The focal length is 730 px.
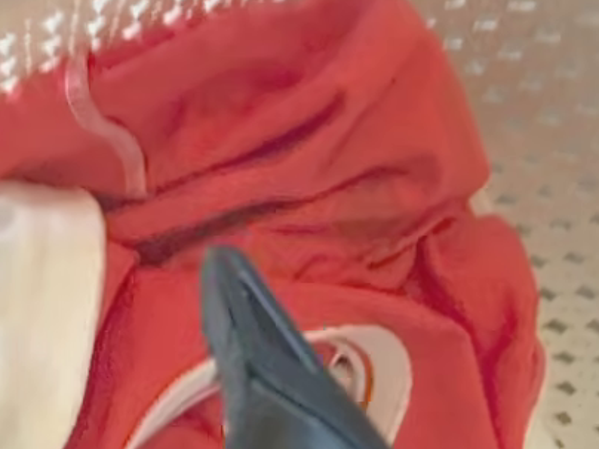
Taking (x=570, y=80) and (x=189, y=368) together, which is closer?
(x=189, y=368)

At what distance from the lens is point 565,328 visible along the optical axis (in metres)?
0.286

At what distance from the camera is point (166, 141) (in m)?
0.202

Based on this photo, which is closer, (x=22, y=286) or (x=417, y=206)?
(x=22, y=286)

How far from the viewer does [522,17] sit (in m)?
0.230

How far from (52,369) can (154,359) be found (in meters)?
0.030

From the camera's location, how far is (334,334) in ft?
0.696

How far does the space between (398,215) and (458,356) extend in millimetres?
41

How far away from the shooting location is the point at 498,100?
10.30 inches

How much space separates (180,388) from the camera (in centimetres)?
20.9

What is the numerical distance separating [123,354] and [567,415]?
161 millimetres

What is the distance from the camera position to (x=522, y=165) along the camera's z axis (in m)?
0.273

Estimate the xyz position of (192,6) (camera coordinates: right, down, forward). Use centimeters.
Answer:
(-2.7, -5.6, 18.4)

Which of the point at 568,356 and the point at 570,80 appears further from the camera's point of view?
the point at 568,356

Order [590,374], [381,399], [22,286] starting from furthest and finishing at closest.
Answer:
[590,374], [381,399], [22,286]

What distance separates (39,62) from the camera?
0.173 meters

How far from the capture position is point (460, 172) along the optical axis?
22.3cm

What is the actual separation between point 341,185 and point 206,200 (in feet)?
0.124

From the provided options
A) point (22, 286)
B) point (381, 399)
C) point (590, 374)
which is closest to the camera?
point (22, 286)

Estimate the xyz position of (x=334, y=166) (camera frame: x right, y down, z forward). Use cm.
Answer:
(0.8, -1.6, 21.0)

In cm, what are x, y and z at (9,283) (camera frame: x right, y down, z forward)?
(-7.8, 1.7, 18.7)

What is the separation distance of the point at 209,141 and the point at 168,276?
0.135 ft
